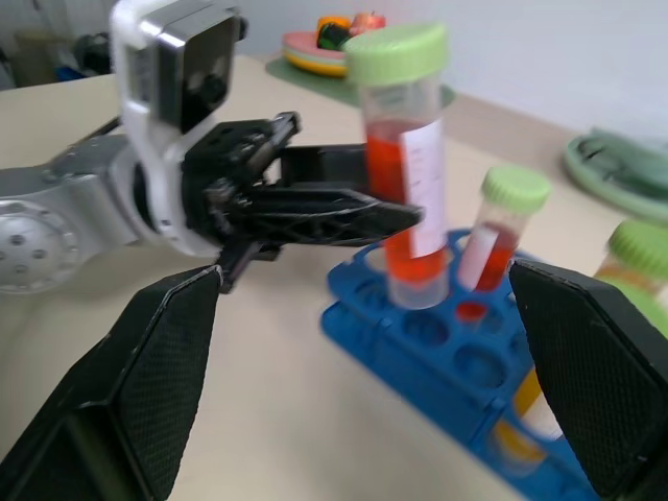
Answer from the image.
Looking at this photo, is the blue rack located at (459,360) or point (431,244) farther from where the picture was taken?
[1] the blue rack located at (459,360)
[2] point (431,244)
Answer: [1]
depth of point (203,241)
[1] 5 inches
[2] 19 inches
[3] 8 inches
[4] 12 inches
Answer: [3]
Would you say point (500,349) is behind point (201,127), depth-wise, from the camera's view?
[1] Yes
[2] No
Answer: [1]
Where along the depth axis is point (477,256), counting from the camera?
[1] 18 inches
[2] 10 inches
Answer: [2]
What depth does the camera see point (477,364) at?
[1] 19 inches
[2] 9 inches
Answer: [2]
